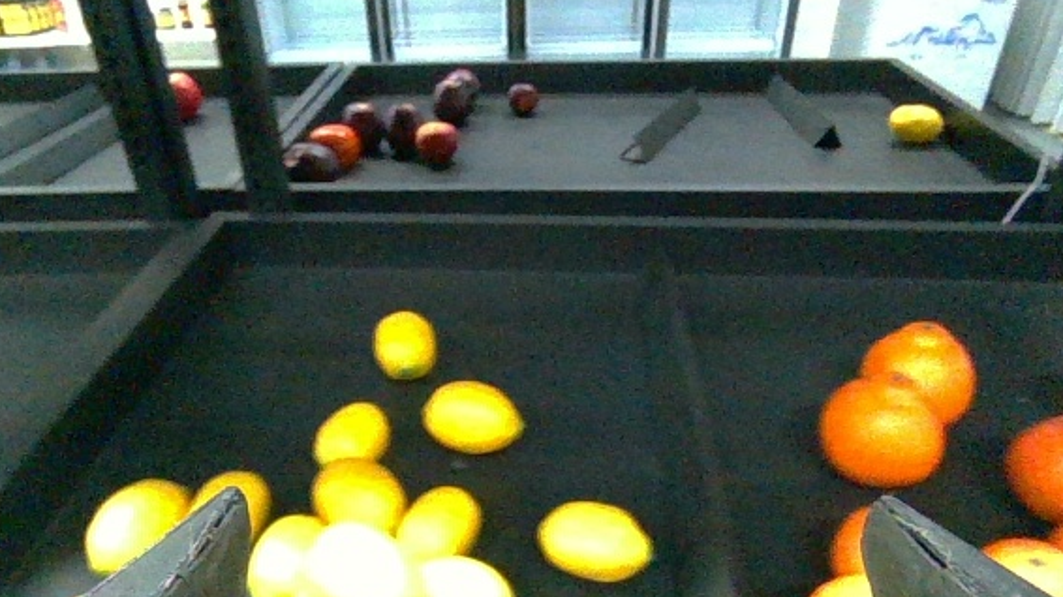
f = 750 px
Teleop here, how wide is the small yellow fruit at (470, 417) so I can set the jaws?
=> Approximately 9.1 cm.
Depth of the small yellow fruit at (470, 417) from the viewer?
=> Approximately 68.1 cm.
